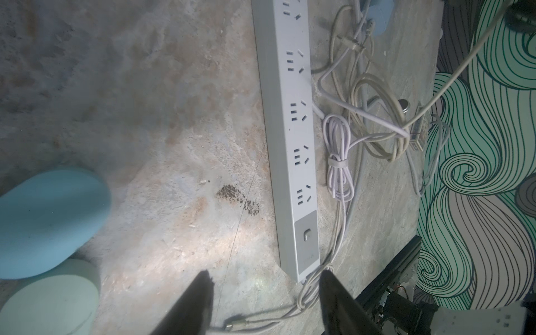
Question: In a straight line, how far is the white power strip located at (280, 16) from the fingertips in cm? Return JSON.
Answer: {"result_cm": 18.8}

